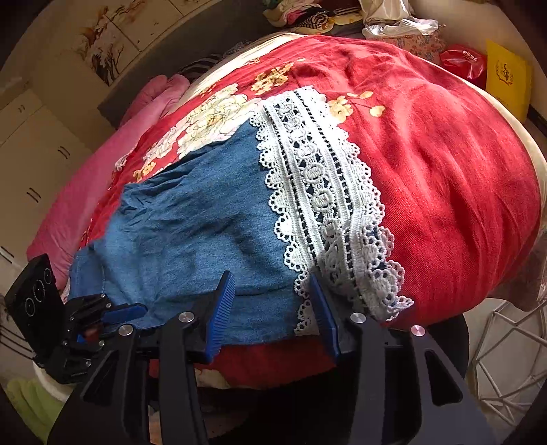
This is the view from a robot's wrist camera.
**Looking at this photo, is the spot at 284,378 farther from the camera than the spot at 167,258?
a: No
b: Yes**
a

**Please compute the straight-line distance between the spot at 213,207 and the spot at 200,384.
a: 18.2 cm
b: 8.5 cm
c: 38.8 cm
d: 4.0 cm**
a

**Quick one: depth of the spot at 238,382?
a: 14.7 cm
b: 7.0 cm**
a

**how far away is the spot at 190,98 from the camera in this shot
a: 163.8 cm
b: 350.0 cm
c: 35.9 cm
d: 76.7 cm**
d

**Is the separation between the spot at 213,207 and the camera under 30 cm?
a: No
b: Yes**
b

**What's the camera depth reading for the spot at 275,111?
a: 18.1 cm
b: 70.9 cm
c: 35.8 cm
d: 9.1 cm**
a

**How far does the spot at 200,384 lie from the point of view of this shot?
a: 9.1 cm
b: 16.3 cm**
b

